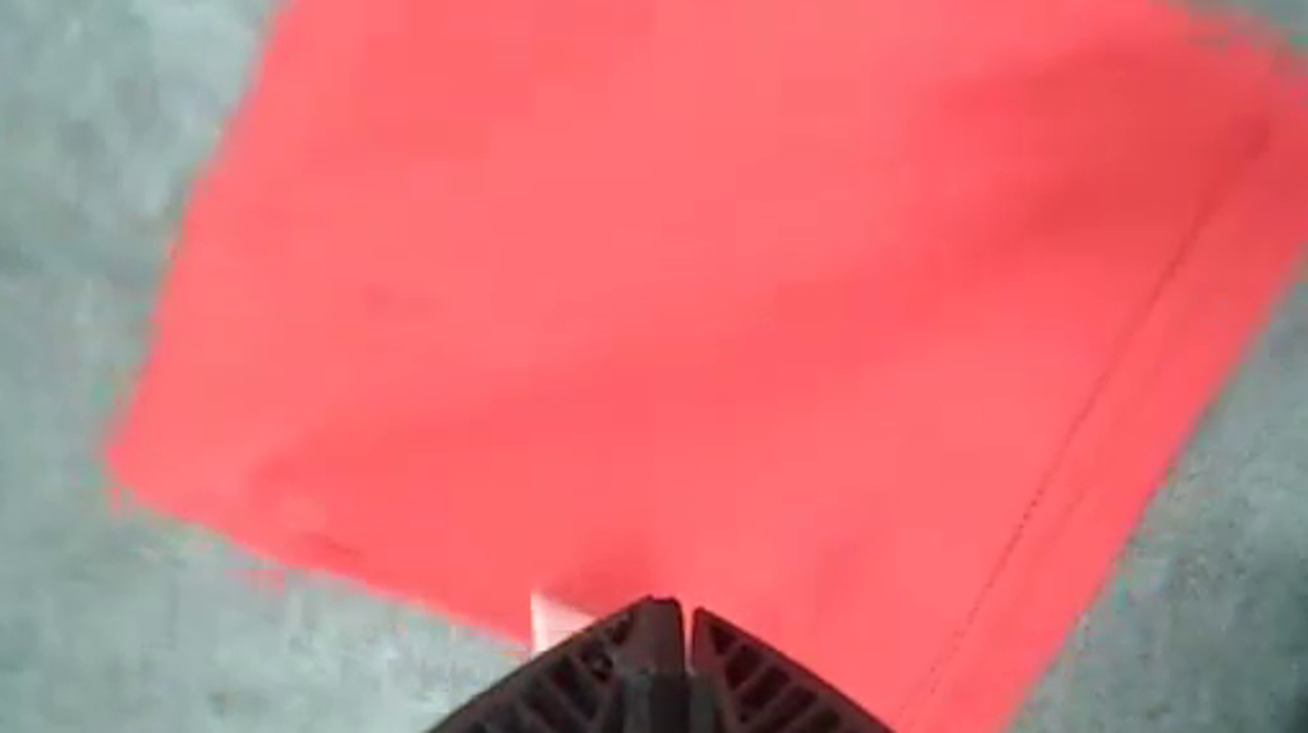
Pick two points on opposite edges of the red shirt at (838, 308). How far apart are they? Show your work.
Physical size ~ 18.8 cm
Edges: (262, 65), (1178, 452)
Size in the image = sqrt((1178 - 262)**2 + (452 - 65)**2) = 994 px
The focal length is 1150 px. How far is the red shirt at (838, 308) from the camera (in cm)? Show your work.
Distance = focal length * physical size / size in the image = 1150 * 18.8 / 994 = 21.8 cm
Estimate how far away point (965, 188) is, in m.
0.216
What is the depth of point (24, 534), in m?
0.236
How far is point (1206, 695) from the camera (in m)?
0.247
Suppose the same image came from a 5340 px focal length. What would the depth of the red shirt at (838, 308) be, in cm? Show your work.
Distance = focal length * physical size / size in the image = 5340 * 18.8 / 994 = 101.0 cm
